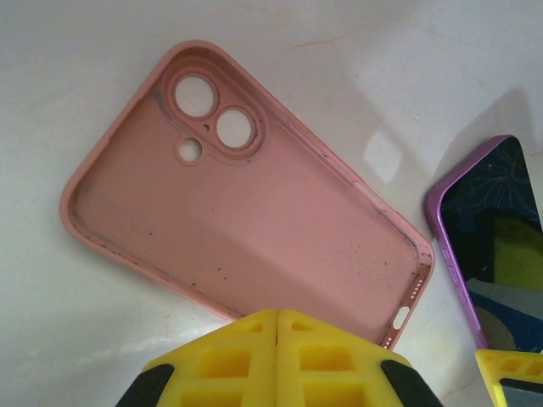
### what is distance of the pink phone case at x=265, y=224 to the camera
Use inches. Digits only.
5.0

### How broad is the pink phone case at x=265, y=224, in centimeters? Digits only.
7.7

